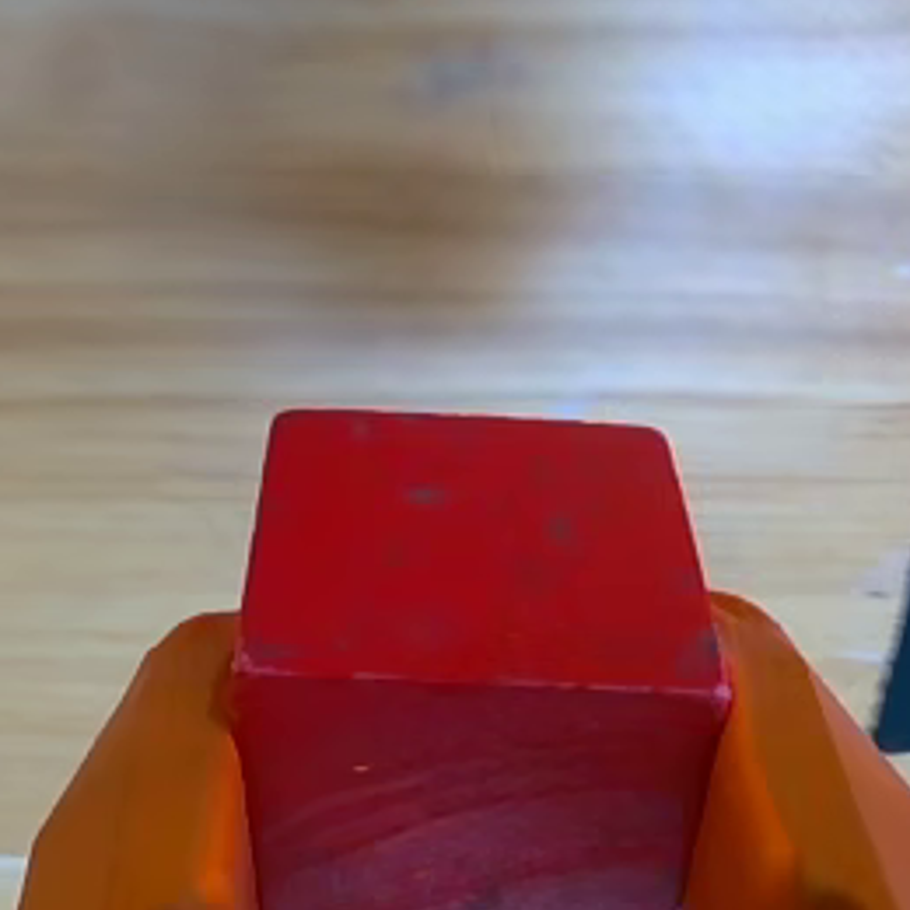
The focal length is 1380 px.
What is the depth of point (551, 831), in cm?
12.5
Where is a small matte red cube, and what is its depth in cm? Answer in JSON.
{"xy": [481, 670], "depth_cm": 11.6}
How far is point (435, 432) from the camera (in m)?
0.138
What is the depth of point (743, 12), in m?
0.187
